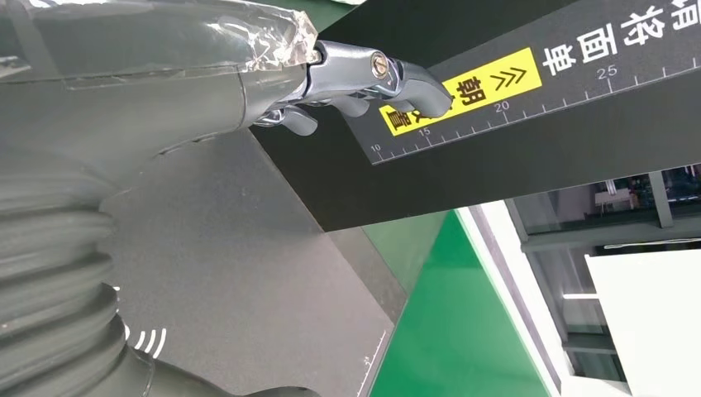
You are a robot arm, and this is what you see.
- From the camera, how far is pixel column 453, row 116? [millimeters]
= 208
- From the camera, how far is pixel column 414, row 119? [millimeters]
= 221
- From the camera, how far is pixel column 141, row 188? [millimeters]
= 219
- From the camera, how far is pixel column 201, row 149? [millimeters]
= 255
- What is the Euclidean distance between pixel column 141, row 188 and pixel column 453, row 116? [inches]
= 8
